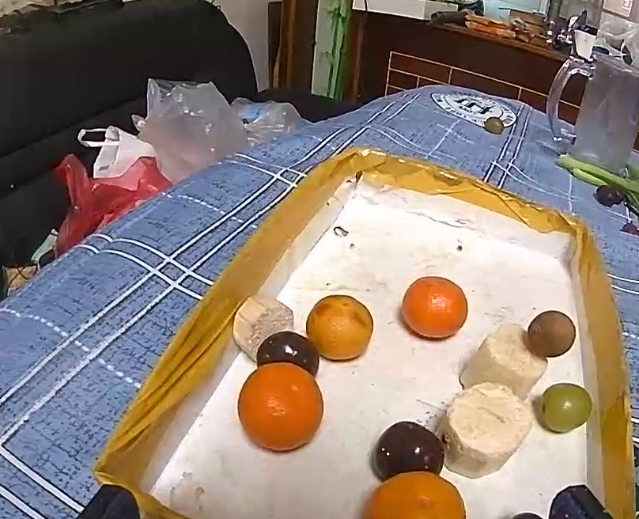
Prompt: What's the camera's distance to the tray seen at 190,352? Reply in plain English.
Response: The distance from the camera to the tray seen at 190,352 is 7.5 inches.

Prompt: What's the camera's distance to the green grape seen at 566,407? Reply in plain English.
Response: The distance from the camera to the green grape seen at 566,407 is 7.7 inches.

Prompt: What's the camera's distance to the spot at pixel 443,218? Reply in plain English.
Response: The distance from the camera to the spot at pixel 443,218 is 13.9 inches.

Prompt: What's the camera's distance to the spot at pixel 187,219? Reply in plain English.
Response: The distance from the camera to the spot at pixel 187,219 is 12.9 inches.

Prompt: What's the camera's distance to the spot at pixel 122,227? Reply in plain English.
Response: The distance from the camera to the spot at pixel 122,227 is 12.4 inches.

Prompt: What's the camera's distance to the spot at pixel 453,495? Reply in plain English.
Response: The distance from the camera to the spot at pixel 453,495 is 5.9 inches.

